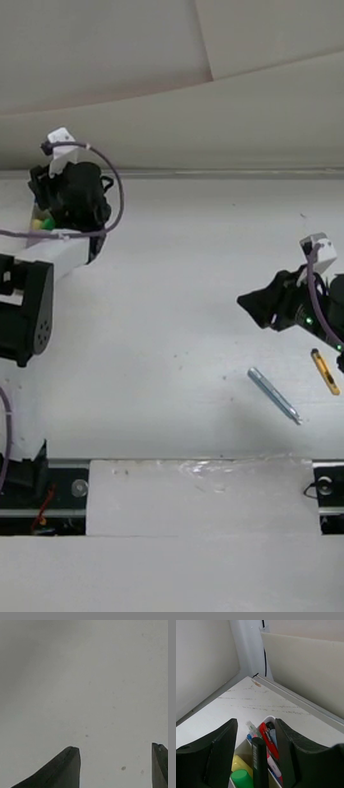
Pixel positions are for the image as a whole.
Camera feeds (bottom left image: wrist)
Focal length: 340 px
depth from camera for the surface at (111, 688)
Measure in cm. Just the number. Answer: 42.8
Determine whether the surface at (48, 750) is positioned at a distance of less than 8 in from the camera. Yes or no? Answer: no
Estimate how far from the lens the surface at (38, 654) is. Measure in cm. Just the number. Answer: 54.1
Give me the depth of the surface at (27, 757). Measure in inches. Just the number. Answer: 18.5
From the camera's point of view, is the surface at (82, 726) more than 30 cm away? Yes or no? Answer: yes
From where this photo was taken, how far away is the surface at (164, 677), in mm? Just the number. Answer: 387
